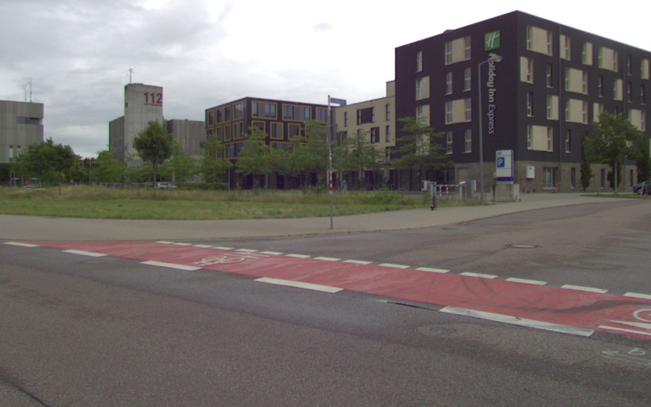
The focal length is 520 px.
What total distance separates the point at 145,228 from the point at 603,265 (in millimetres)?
12201

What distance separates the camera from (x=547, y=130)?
50551 millimetres

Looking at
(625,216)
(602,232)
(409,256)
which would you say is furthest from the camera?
(625,216)

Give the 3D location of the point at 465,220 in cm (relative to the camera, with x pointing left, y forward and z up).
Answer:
(-494, 1876, -58)

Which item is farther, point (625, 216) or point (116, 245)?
point (625, 216)

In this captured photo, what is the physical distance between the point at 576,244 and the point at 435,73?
46.2 meters

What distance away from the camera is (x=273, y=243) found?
38.6 feet

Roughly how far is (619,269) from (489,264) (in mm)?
1803

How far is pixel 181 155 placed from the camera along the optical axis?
196 feet

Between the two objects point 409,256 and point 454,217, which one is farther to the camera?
point 454,217

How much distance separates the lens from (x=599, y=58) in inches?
2216

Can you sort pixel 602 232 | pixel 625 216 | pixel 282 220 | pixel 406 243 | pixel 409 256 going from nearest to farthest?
1. pixel 409 256
2. pixel 406 243
3. pixel 602 232
4. pixel 282 220
5. pixel 625 216

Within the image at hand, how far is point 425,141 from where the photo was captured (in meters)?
56.1

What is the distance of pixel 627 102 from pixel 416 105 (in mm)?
24106

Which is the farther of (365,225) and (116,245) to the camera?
(365,225)

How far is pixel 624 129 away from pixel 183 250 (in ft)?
113

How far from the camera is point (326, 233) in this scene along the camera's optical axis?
14024 millimetres

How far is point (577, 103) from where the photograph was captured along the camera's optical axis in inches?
2101

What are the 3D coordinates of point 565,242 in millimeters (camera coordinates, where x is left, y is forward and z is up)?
(-5111, 11423, -801)

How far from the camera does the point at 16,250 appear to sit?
450 inches

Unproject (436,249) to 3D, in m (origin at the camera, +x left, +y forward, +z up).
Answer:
(-2.20, 10.48, -0.87)

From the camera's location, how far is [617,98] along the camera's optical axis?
58.3m

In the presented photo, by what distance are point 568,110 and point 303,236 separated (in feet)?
155
